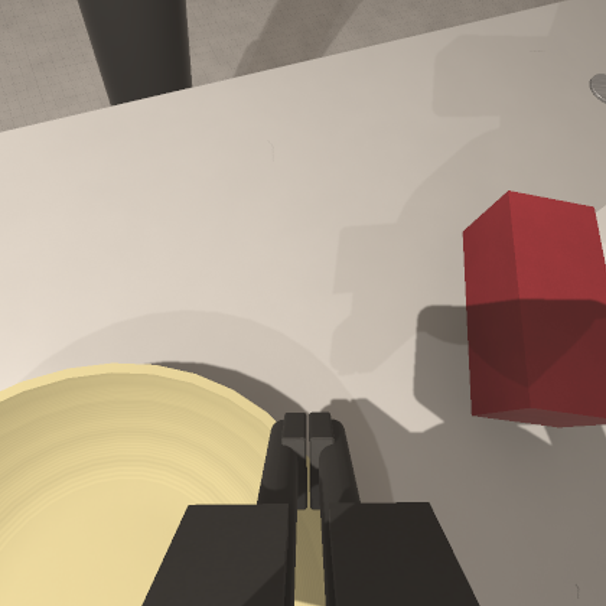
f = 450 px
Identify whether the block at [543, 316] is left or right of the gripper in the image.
Right.
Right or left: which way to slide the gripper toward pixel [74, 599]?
Left.
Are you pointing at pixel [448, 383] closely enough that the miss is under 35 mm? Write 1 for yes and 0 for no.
0
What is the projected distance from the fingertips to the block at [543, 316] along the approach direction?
Roughly 36 mm.
